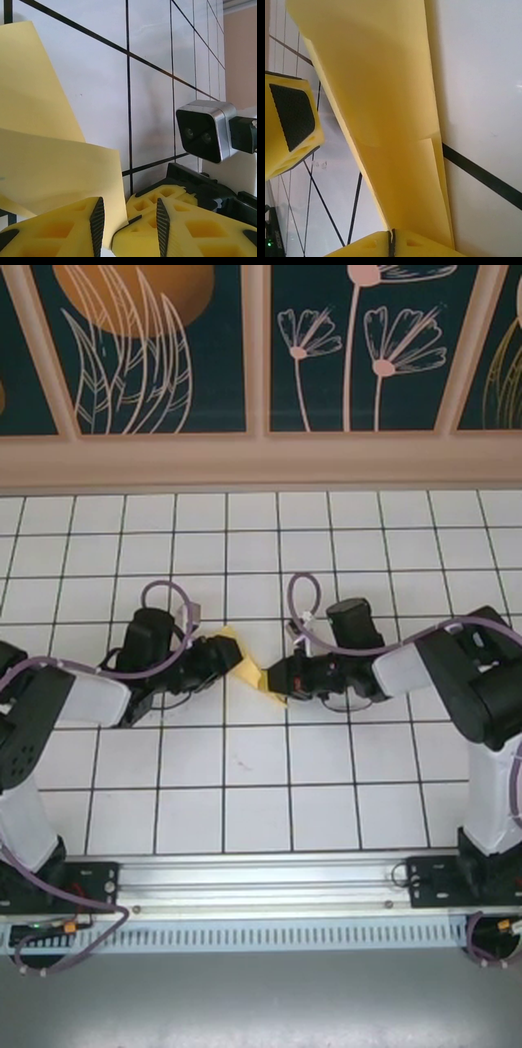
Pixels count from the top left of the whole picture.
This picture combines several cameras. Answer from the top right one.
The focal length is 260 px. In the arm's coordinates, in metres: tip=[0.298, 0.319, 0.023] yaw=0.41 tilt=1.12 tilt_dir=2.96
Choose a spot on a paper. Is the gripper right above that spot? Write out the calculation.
Paper: at (374, 76)
Spot straight below the gripper: (420, 239)
Offset right in the picture ≈ -0.004 m
Offset up in the picture ≈ 0.064 m
Picture right, in the arm's axes = (cos(yaw), sin(yaw)) = (cos(0.41), sin(0.41)) = (0.917, 0.399)
Picture up, in the arm's axes = (-sin(yaw), cos(yaw)) = (-0.399, 0.917)
Move = offset right × picture right + offset up × picture up = -0.004 × (0.917, 0.399) + 0.064 × (-0.399, 0.917) = (-0.029, 0.057) m
Goal = tip + move = (0.298, 0.319) + (-0.029, 0.057) = (0.269, 0.376) m
Length of the move = √((-0.029)² + 0.057²) = 0.064 m
Lined up (within 0.02 m)? 0.064 ≥ 0.02, so no
